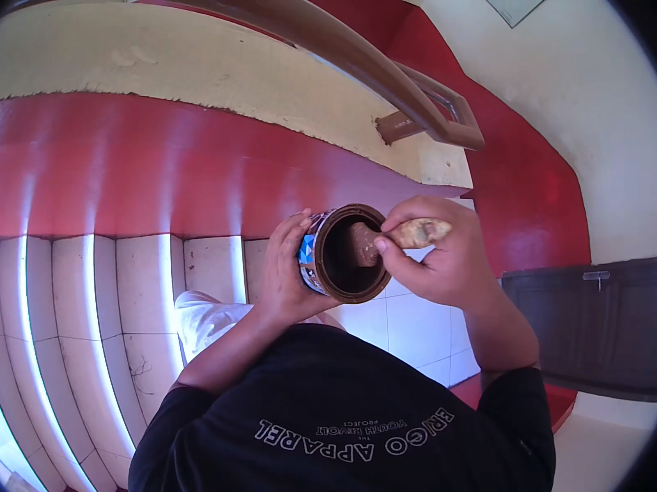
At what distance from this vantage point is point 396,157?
0.51m

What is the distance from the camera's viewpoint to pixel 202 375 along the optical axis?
29.0 centimetres

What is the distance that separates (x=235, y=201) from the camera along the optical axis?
3.703 feet

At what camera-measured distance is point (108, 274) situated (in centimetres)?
75.8

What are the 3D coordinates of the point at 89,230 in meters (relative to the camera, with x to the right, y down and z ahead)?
(-0.915, -0.068, 0.646)

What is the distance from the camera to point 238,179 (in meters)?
1.08

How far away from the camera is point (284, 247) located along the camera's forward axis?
0.869 feet

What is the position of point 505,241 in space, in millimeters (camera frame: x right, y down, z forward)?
(1591, -45, 1857)

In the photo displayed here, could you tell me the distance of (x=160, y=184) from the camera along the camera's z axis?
33.11 inches

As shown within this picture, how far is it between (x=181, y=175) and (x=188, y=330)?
0.66m

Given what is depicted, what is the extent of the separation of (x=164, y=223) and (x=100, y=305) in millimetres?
452

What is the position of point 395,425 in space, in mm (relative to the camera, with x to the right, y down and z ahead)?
(68, 172, 193)

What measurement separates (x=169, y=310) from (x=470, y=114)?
4.066 ft

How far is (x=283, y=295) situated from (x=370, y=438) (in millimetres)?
186

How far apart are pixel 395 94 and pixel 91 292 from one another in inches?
44.64

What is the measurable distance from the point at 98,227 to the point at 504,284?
2.67 meters

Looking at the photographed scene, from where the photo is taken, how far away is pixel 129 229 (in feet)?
2.79

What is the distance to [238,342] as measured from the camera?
0.31 m
